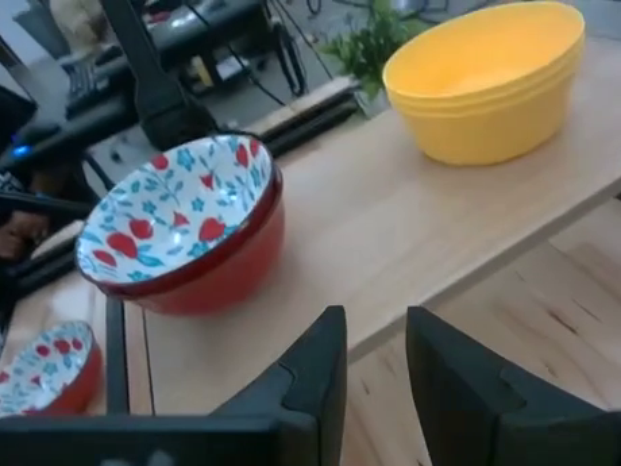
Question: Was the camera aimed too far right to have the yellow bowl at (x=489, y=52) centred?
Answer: No.

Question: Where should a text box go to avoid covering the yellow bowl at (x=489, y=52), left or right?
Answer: Left.

